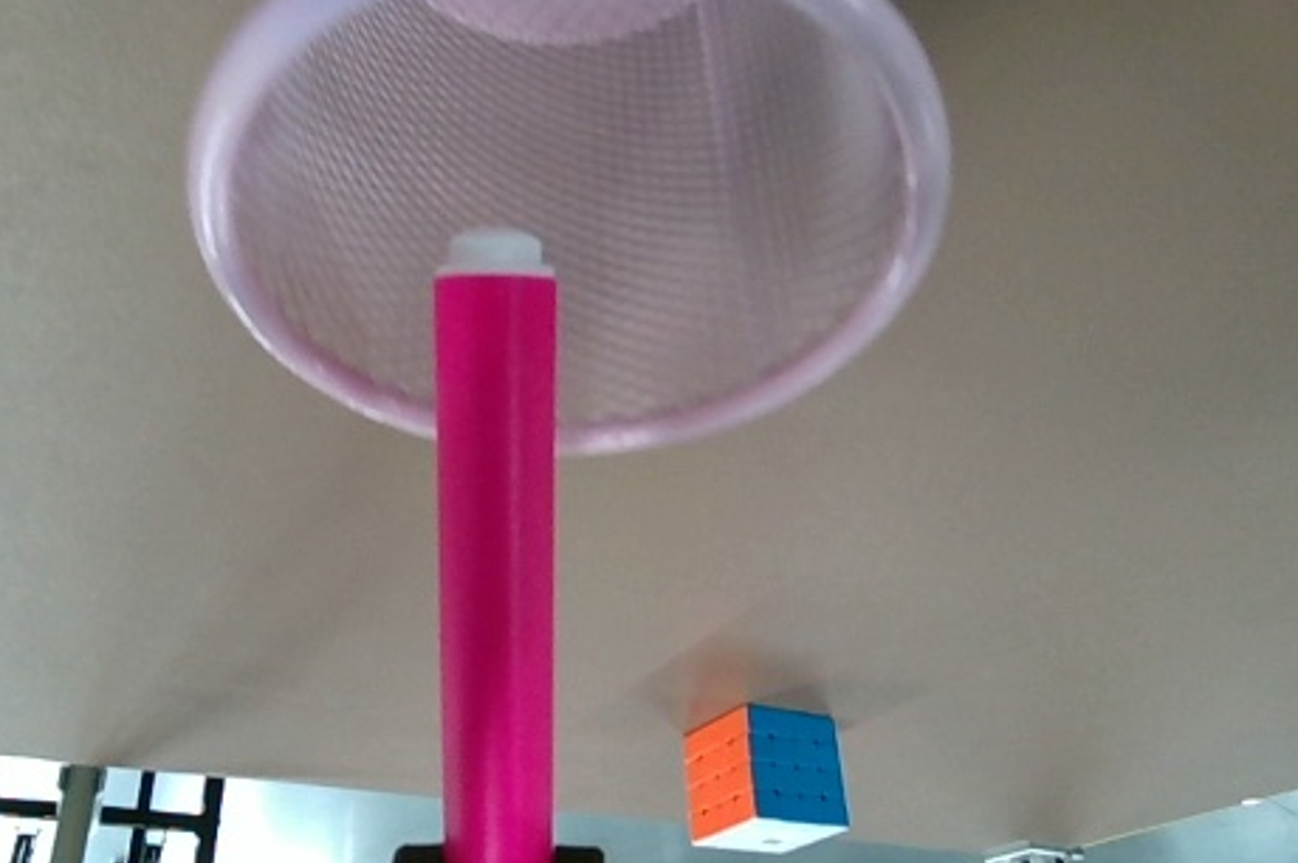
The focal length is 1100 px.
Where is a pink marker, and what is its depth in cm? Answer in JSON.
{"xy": [495, 573], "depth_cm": 12.3}
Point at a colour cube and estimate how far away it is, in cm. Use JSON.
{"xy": [760, 776], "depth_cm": 54.8}
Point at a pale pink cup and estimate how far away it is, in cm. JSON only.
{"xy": [585, 7], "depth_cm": 18.3}
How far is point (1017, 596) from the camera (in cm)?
45.1
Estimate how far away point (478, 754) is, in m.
0.129
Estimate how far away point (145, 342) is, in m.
0.286
